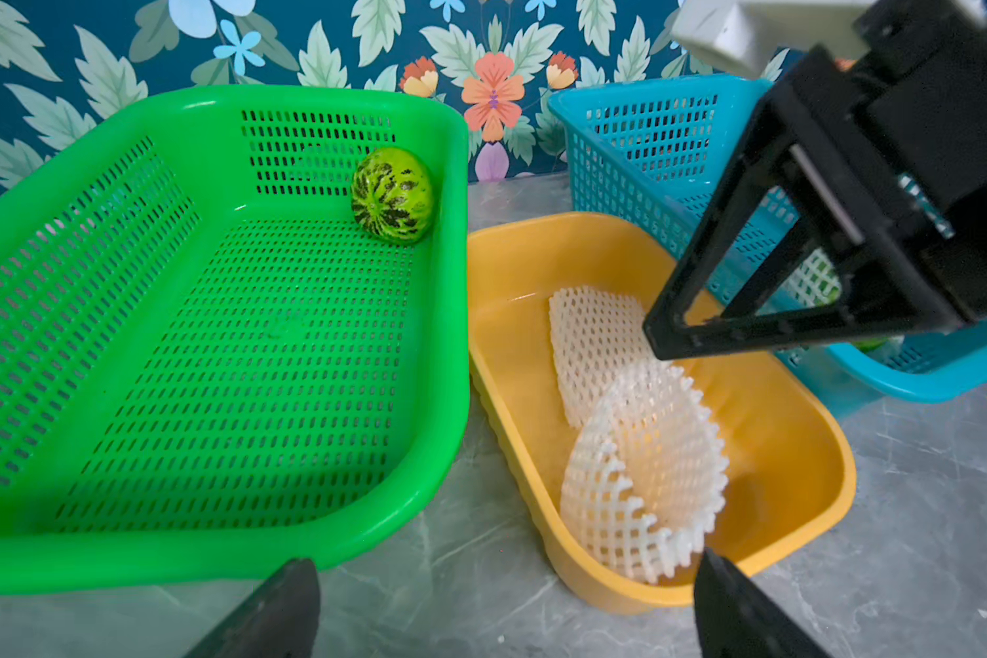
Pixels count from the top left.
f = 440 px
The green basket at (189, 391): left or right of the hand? left
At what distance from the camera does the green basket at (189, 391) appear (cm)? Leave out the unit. 28.5
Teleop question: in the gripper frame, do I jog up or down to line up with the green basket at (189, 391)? down
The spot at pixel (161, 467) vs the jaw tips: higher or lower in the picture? higher
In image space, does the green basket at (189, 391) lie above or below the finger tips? above
